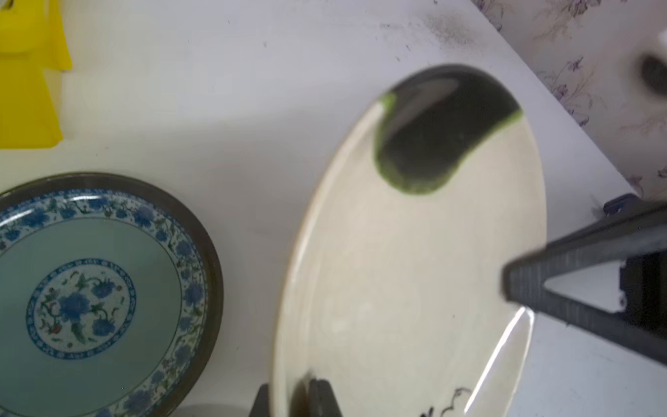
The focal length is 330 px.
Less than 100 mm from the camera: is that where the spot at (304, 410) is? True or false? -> true
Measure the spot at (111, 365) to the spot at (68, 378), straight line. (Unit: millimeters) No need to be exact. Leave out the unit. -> 20
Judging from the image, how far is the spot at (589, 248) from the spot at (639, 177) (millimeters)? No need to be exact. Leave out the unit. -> 600
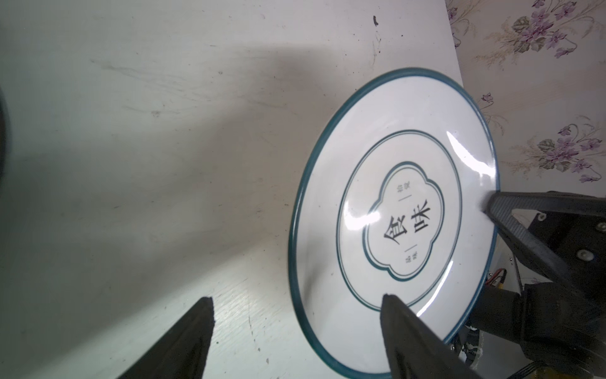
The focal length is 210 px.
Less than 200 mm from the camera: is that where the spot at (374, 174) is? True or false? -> true
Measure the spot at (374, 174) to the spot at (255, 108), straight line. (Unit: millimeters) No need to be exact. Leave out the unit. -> 107
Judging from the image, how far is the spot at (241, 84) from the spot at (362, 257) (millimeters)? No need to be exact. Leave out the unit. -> 145
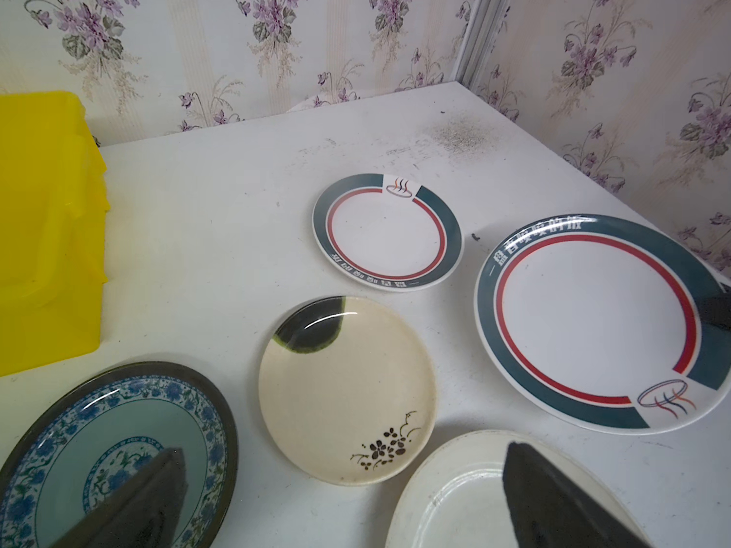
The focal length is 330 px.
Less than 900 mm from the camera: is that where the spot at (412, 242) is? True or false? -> true
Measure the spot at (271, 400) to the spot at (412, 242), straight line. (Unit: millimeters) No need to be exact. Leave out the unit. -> 238
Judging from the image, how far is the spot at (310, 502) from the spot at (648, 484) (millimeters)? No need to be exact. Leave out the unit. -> 280
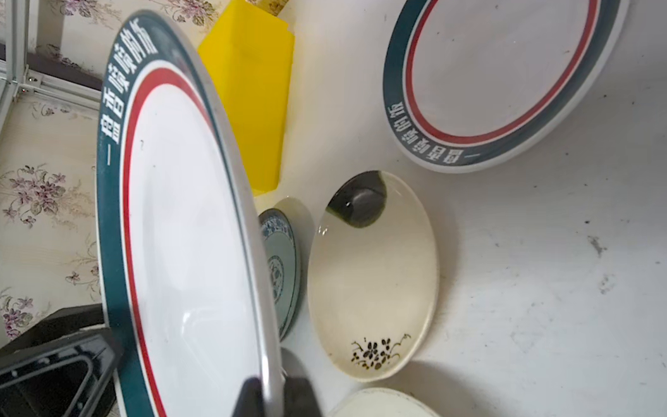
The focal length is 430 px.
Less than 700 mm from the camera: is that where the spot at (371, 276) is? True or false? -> true
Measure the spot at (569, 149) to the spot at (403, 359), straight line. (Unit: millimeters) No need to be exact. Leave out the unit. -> 159
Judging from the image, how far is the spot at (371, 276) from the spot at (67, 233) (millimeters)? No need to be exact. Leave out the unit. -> 697
